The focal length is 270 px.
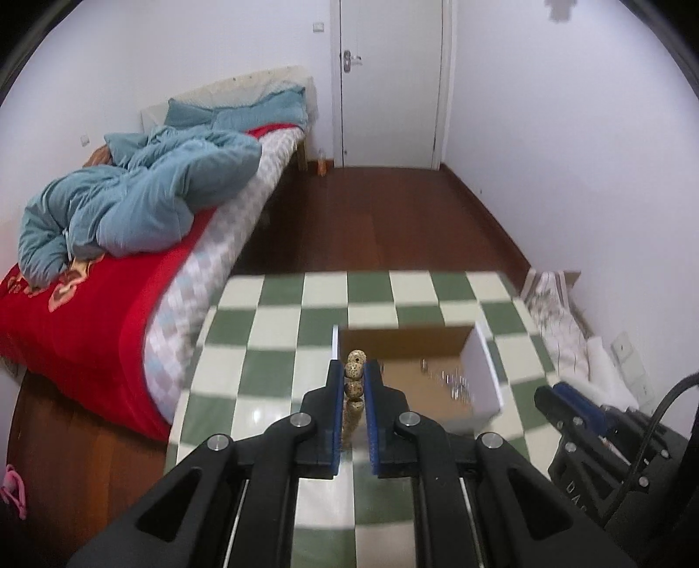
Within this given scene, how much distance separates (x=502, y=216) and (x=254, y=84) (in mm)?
1985

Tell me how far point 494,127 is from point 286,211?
1.39 meters

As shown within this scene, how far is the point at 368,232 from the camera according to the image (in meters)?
1.40

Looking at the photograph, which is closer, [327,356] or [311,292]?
[327,356]

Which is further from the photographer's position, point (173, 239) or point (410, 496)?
point (173, 239)

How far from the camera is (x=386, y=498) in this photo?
0.23 meters

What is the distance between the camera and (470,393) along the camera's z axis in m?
0.31

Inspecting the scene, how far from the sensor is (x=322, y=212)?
1551mm

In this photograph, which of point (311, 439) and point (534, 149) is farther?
point (534, 149)

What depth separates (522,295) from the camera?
74.0cm

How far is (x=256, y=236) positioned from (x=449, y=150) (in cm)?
170.7

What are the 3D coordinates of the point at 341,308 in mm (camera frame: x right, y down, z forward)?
(-16, 18, 425)

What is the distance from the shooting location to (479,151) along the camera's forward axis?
4.679 feet

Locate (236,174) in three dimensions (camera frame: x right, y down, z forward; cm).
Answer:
(-27.5, -29.1, 54.7)

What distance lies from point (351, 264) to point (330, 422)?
1149 millimetres

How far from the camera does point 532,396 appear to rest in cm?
30.3

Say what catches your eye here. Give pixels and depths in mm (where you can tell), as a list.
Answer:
- white door (389,83): 1582 mm
- bed (95,315)

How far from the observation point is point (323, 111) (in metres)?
1.75
